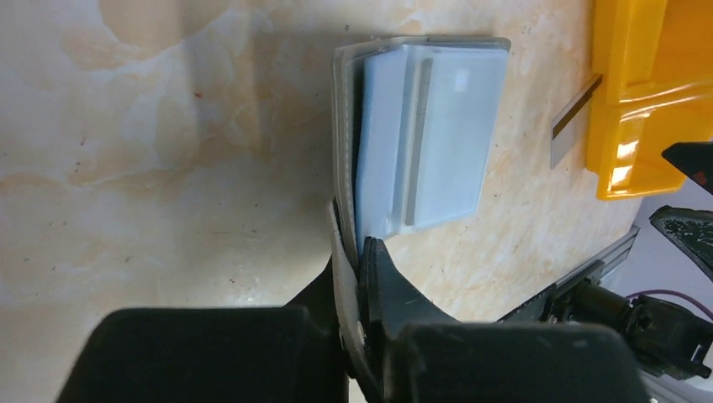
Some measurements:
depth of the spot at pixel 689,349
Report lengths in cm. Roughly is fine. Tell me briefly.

It's roughly 41 centimeters from the lens.

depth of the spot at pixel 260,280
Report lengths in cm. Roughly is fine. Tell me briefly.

It's roughly 16 centimeters from the lens.

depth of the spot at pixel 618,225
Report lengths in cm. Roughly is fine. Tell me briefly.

It's roughly 59 centimeters from the lens.

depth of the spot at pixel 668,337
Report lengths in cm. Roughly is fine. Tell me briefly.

It's roughly 42 centimeters from the lens.

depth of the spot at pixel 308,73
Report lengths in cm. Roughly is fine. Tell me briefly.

It's roughly 14 centimeters from the lens.

